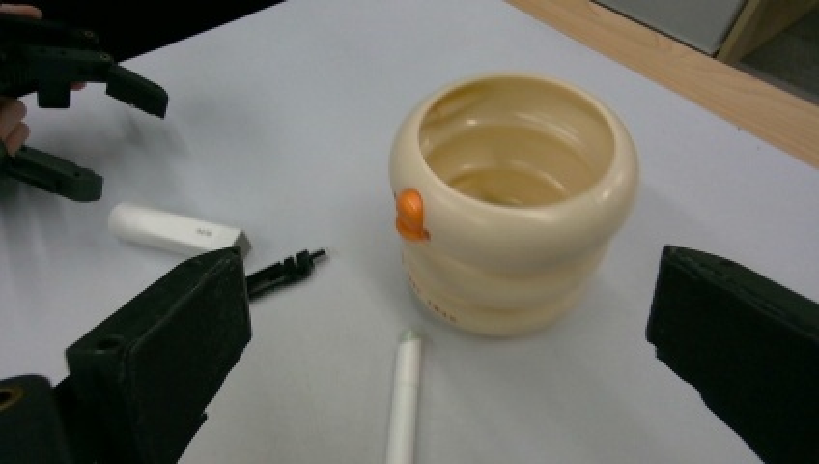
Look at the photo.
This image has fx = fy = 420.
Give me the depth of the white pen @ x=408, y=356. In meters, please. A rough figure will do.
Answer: approximately 0.21 meters
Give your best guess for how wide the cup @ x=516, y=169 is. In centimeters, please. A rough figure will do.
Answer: approximately 9 centimeters
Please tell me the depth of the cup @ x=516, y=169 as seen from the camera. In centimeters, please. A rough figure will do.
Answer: approximately 23 centimeters
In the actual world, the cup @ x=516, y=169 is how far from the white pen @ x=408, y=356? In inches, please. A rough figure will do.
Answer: approximately 4 inches
